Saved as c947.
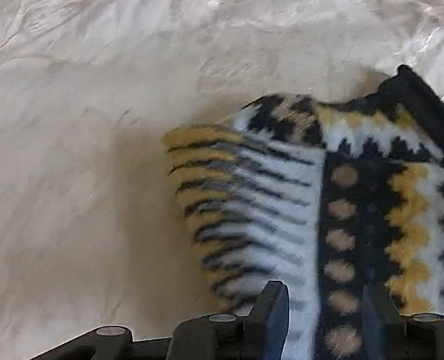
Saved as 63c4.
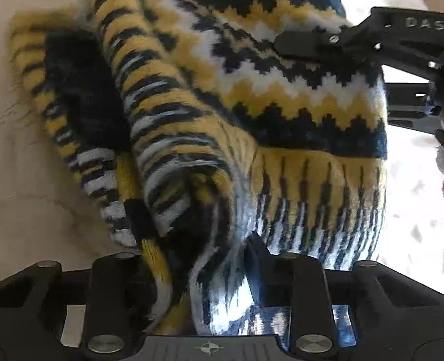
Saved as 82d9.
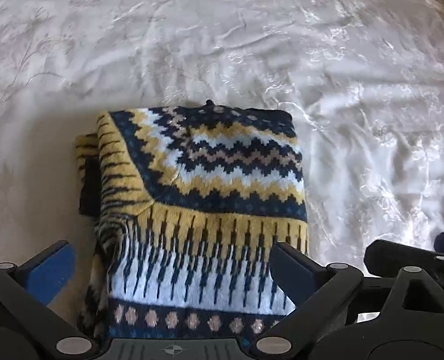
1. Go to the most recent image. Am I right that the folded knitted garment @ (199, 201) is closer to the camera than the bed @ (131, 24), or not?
yep
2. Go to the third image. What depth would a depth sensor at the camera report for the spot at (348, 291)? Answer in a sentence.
The spot at (348, 291) appears at a camera distance of 8.6 cm.
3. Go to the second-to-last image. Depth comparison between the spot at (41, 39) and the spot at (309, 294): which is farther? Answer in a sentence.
Looking at the spot at (41, 39) and the spot at (309, 294), the one further back is the spot at (41, 39).
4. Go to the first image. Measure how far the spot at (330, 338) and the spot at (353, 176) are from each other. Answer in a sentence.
A straight line from the spot at (330, 338) to the spot at (353, 176) would be 8.2 cm long.
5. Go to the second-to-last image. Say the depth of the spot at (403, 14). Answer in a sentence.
The image puts the spot at (403, 14) at a depth of 15.4 cm.
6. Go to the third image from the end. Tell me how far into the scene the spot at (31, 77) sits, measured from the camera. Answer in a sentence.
The range from the camera to the spot at (31, 77) is 33.2 cm.
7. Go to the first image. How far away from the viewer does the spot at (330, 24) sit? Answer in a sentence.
The spot at (330, 24) has a depth from the camera of 34.1 cm.
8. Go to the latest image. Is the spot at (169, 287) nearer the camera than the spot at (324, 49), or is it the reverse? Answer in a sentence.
Weighing the spot at (169, 287) against the spot at (324, 49) for camera distance, the nearer is the spot at (169, 287).
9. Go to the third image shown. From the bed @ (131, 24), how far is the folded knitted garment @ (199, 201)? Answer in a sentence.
The real-world distance between the bed @ (131, 24) and the folded knitted garment @ (199, 201) is approximately 31.3 cm.
